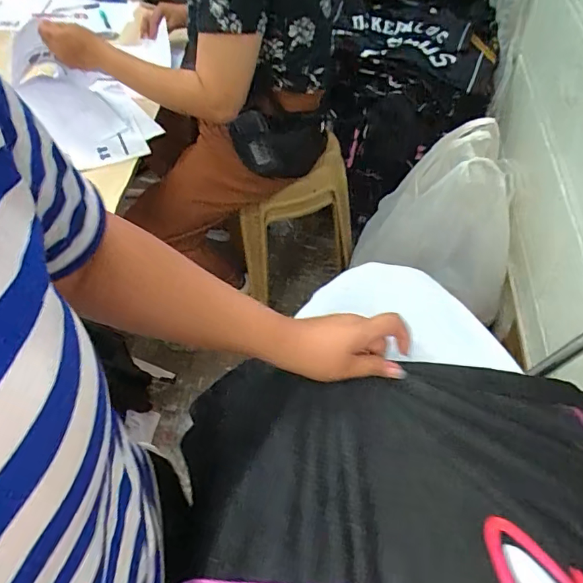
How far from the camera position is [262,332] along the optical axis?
1.481ft

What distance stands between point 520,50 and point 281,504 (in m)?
1.130

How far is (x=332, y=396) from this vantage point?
1.520ft

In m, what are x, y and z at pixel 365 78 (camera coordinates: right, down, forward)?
(0.184, -0.531, 1.203)

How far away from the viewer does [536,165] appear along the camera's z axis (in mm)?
1073

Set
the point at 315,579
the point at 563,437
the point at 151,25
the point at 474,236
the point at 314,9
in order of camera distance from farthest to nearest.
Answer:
the point at 151,25, the point at 474,236, the point at 314,9, the point at 563,437, the point at 315,579

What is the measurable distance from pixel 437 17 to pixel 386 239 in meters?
0.533

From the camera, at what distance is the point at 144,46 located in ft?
3.982

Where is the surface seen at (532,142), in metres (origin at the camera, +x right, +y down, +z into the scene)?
(0.517, -0.320, 1.038)

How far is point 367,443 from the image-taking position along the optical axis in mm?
437

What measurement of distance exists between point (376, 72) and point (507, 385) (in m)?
0.954

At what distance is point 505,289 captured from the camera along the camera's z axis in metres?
1.100

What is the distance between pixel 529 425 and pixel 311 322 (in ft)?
0.736

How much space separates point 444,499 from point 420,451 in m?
0.043

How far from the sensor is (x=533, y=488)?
0.418m

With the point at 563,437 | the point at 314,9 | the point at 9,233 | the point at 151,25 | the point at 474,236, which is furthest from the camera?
the point at 151,25

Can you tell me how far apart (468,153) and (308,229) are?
2.290ft

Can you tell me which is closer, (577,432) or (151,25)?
(577,432)

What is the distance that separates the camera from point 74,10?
1.320 meters

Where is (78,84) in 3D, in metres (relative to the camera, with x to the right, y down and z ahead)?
(-0.481, -0.467, 1.089)

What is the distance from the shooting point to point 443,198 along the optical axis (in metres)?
1.026

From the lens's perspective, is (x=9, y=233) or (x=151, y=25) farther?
(x=151, y=25)

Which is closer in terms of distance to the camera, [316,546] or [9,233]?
[9,233]
